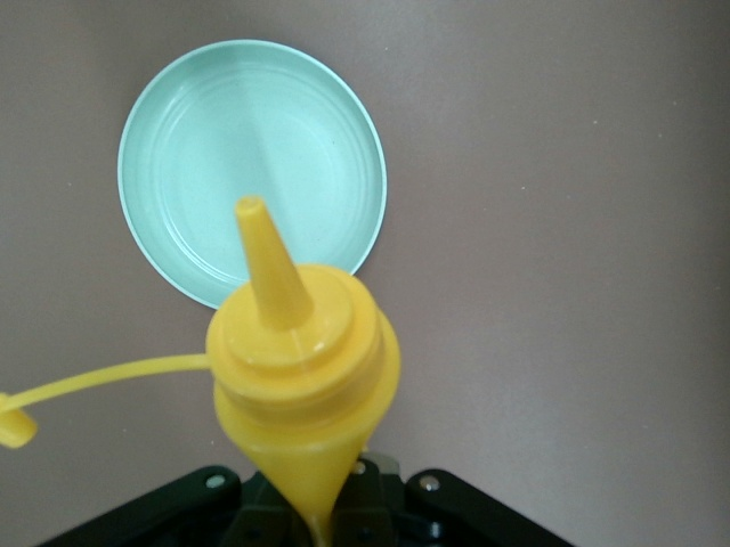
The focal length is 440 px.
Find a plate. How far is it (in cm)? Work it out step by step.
Pixel: (242, 119)
Endpoints: (121, 199), (377, 134)
Size in the image = sqrt((377 - 121)^2 + (199 - 134)^2) = 264 px
Actual size: about 19.6 cm
Distance = focal length * actual size / size in the image = 440 * 19.6 / 264 = 32.7 cm
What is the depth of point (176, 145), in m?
0.334
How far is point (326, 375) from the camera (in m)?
0.091
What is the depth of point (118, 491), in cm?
40.6
